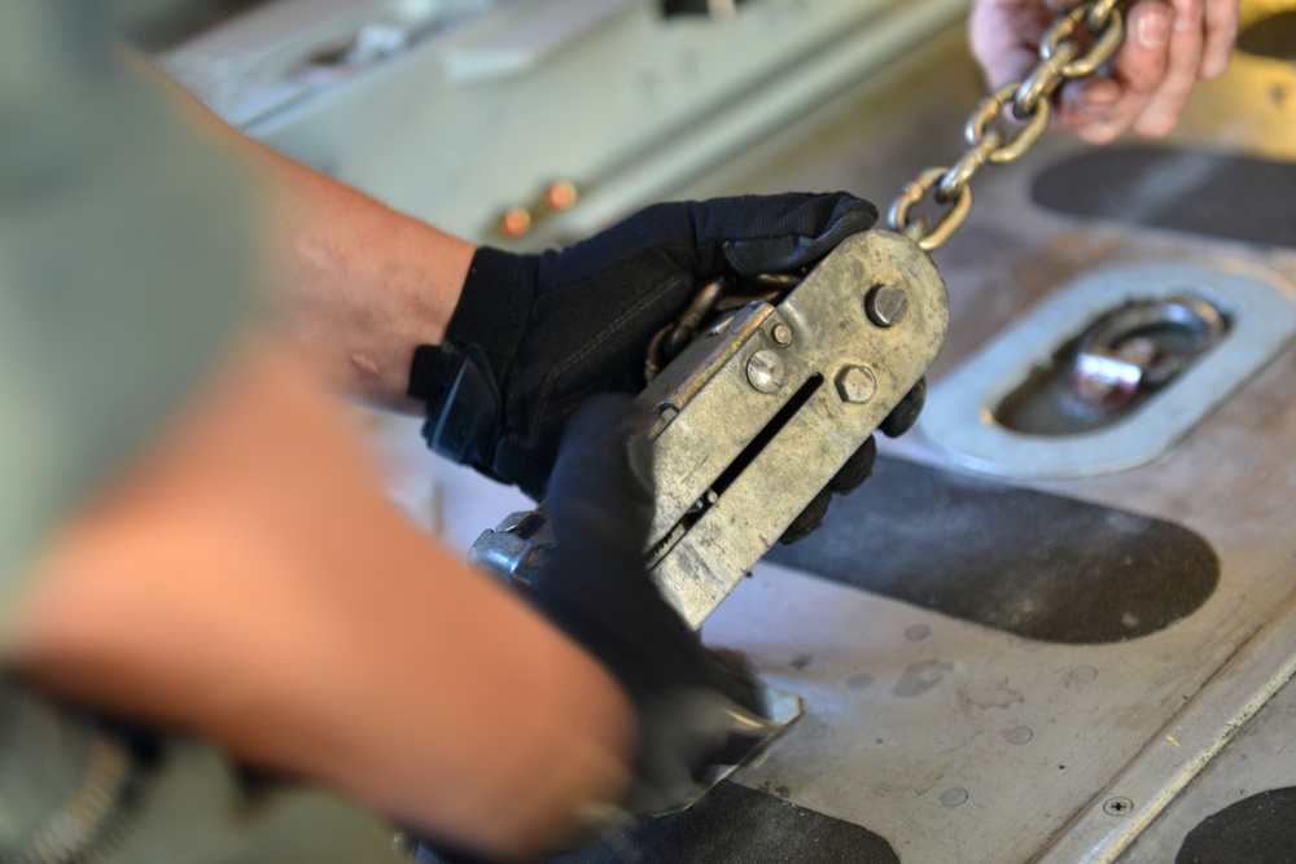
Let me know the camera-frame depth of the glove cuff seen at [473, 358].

About 859 mm.

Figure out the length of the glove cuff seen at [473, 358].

About 86 mm.

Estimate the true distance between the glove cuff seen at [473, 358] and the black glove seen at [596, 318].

About 53 mm.

